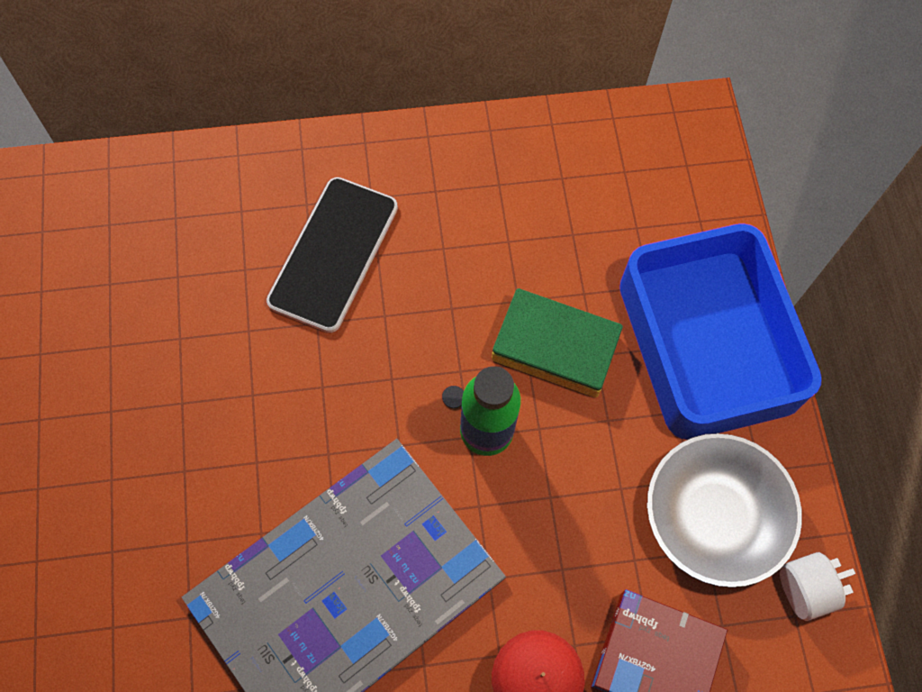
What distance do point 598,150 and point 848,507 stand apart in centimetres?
82.3

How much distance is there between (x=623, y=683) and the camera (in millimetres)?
789

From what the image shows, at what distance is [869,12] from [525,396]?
1.694 m

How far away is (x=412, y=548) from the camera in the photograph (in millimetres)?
837

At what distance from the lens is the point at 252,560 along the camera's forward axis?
0.831 meters

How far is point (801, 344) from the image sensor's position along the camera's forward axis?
2.854ft

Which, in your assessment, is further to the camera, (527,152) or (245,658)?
(527,152)

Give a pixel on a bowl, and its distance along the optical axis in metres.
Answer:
(724, 510), 0.861 metres

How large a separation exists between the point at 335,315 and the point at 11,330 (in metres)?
0.282

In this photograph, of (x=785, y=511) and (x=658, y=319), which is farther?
(x=658, y=319)

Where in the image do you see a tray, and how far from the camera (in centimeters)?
[718,332], 92.0 centimeters

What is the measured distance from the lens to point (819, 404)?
1.602 meters

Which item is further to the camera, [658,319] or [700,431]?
[658,319]

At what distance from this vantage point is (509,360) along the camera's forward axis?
892 mm

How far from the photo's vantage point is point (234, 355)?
905mm

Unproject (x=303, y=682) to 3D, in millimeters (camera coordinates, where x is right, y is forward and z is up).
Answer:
(-120, 798, -257)

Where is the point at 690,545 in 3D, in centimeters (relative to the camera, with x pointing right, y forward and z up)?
(18.6, 84.8, -16.2)

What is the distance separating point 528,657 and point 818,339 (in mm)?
984

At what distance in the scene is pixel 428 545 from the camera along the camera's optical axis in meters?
0.838
